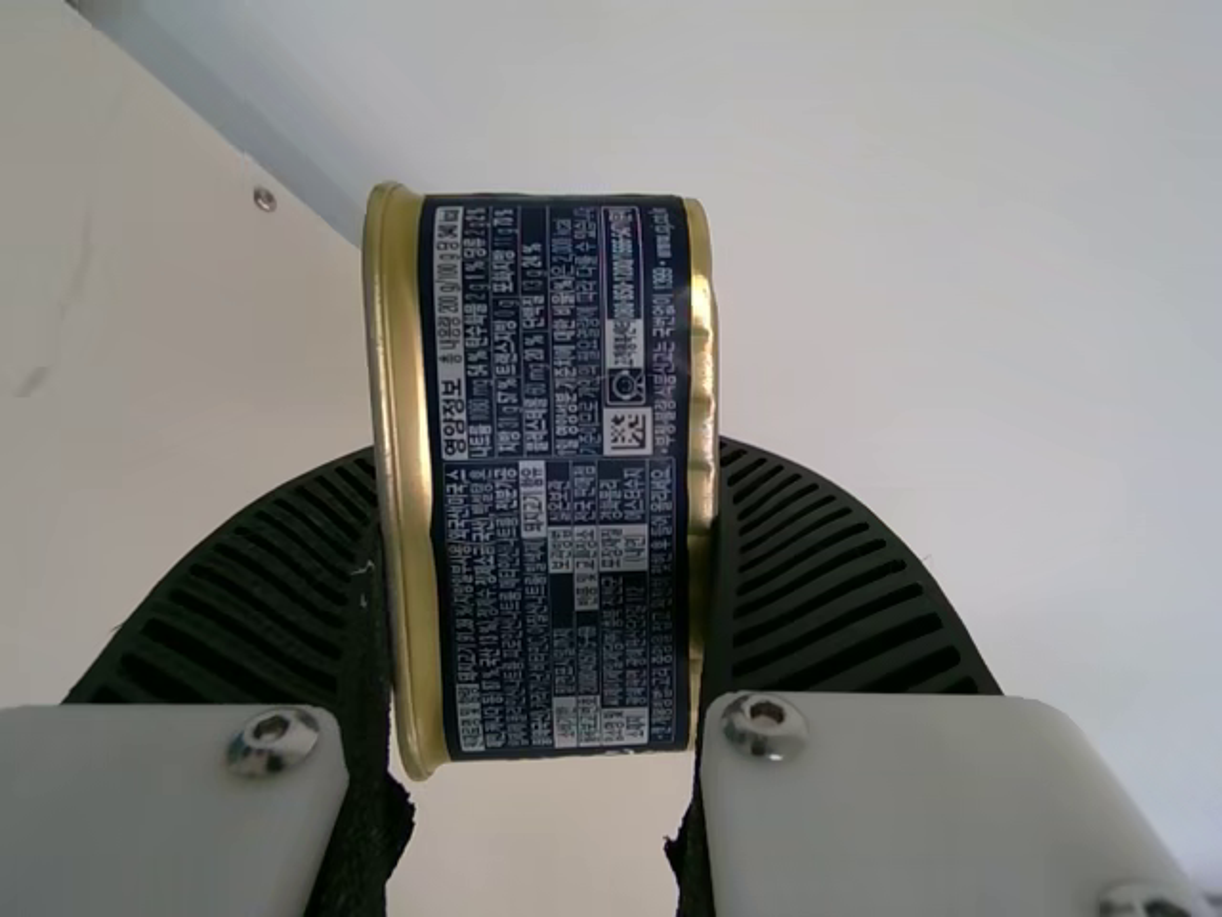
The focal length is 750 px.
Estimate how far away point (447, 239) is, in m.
0.100
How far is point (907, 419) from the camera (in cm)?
64.2
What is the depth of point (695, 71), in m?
0.417
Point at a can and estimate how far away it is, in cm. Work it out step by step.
Pixel: (545, 325)
Opposite edges: (533, 197), (569, 754)
Span in pixels = sqrt((569 - 533)^2 + (754 - 197)^2) = 558 px
True span: about 8.1 cm
Depth = focal length * true span / span in pixels = 750 * 8.1 / 558 = 10.9 cm
